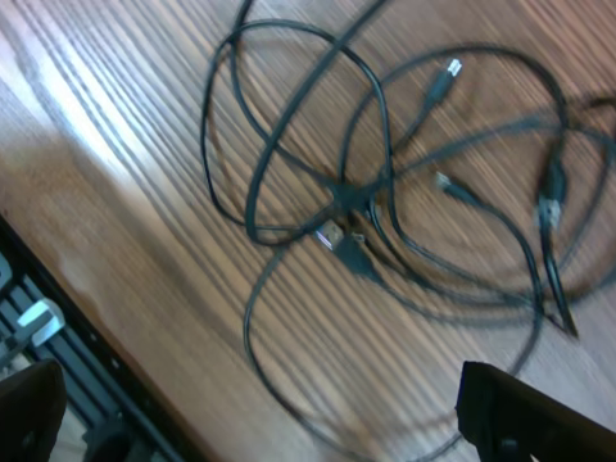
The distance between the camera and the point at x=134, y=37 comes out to 262 mm.
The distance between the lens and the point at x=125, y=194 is 288 mm.
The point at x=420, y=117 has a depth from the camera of 244 mm.
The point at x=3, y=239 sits 297 mm from the camera.
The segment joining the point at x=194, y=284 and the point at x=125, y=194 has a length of 82 mm.
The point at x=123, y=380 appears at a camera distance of 310 mm.
